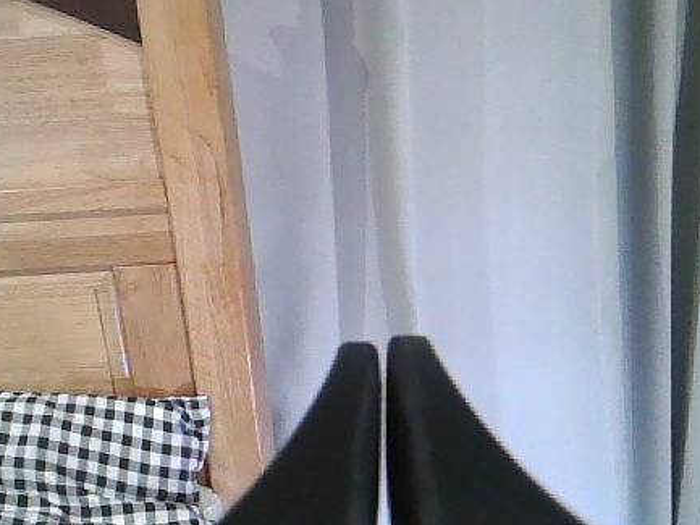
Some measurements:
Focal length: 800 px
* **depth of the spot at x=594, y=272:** 34.5 inches
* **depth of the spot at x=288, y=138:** 34.9 inches
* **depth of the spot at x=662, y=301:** 38.7 inches
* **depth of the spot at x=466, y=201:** 34.2 inches
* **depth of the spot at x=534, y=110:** 32.9 inches
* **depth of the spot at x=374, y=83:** 32.5 inches
